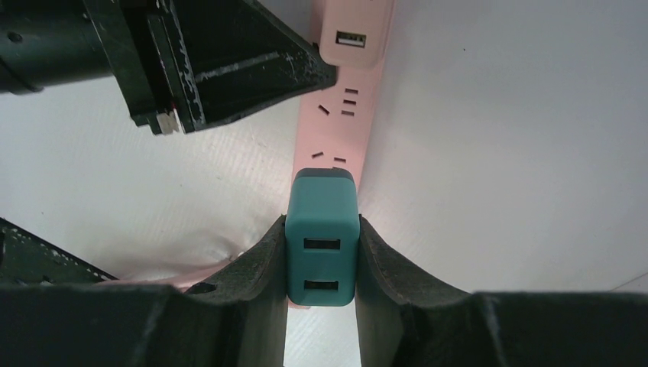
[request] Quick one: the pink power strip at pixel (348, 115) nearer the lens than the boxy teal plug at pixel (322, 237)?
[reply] No.
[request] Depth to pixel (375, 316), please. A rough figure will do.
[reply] ~8 cm.
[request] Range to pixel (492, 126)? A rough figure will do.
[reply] ~21 cm.
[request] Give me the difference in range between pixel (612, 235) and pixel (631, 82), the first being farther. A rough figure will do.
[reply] ~4 cm.
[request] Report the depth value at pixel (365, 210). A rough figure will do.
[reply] ~25 cm.
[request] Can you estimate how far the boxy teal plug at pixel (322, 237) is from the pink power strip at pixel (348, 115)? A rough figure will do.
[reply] ~10 cm.
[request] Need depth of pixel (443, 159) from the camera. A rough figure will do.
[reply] ~22 cm.
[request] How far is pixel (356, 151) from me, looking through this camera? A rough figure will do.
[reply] ~20 cm.
